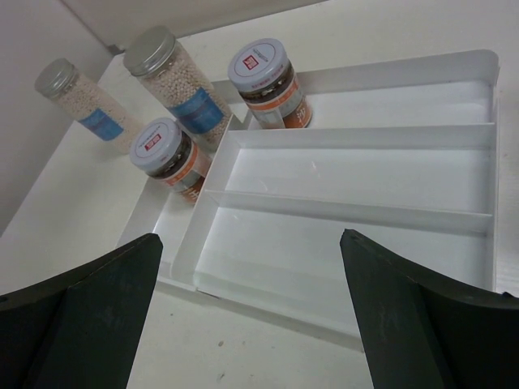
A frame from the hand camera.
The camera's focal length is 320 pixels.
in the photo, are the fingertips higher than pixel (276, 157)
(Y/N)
N
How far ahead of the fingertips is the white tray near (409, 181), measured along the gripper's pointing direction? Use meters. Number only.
0.11
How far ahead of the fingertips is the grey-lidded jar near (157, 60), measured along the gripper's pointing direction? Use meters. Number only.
0.22
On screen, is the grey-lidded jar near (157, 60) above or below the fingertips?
above
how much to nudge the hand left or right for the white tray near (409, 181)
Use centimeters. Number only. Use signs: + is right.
14
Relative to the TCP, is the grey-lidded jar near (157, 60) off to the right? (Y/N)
N
